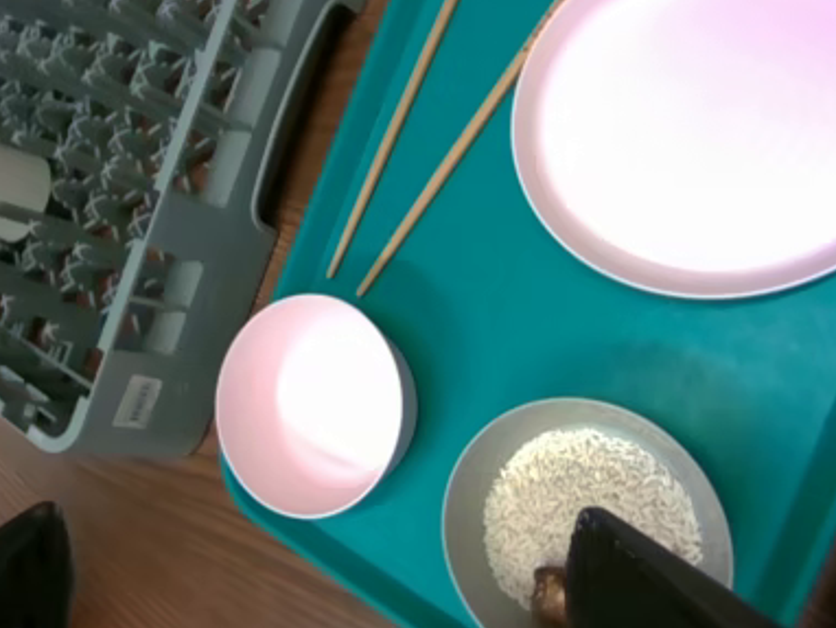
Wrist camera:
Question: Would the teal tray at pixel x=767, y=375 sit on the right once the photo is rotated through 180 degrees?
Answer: no

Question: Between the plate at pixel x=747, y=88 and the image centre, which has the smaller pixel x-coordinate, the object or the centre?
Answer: the centre

